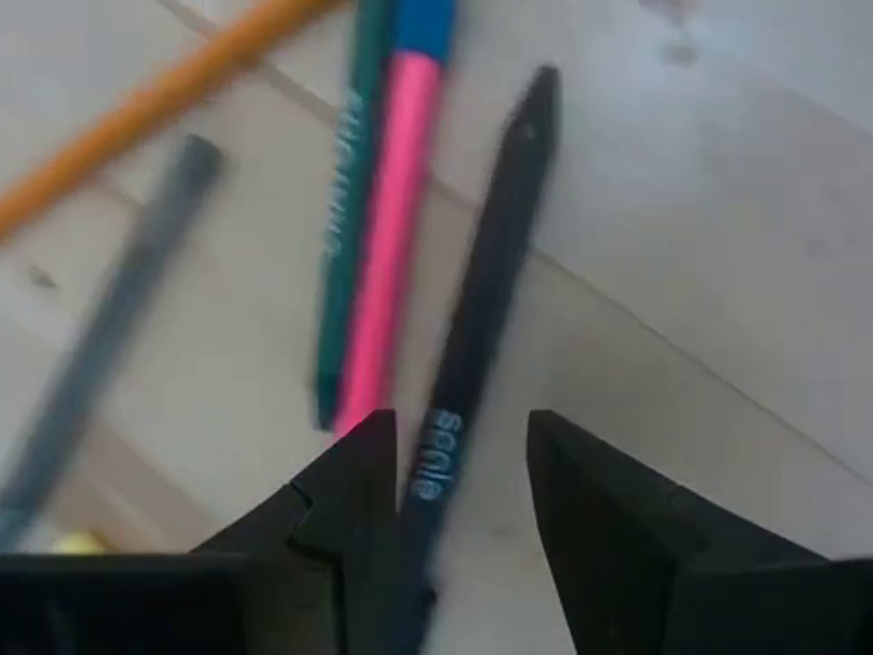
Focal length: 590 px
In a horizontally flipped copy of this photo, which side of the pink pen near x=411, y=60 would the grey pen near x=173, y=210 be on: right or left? right
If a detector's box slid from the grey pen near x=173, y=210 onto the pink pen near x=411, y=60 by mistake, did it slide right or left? right
